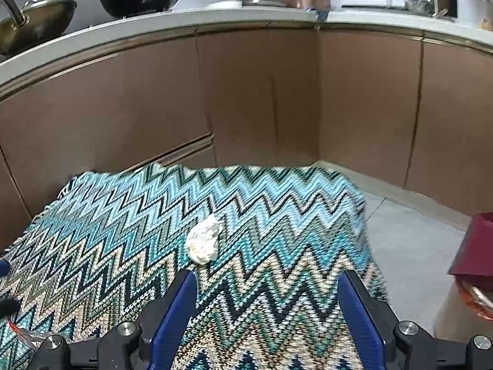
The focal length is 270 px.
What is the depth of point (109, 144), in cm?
57.2
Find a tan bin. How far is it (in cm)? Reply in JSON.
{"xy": [461, 313], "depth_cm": 47.9}
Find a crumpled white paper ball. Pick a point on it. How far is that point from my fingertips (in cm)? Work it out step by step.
Where the fingertips would meet: at (269, 280), depth: about 12.9 cm
Crumpled white paper ball: at (203, 238), depth: about 31.8 cm
Ahead = object depth - fingertip depth = 31.8 - 12.9 = 18.9 cm
Right of the fingertips: about -7.7 cm
Down from the fingertips: about 0.2 cm
Straight-line distance = sqrt(ahead^2 + right^2 + down^2) = sqrt(18.9^2 + (-7.7)^2 + 0.2^2) = 20.4 cm
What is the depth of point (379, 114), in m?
0.987
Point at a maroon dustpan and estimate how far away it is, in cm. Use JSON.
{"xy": [492, 247], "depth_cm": 48.0}
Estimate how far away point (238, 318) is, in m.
0.250
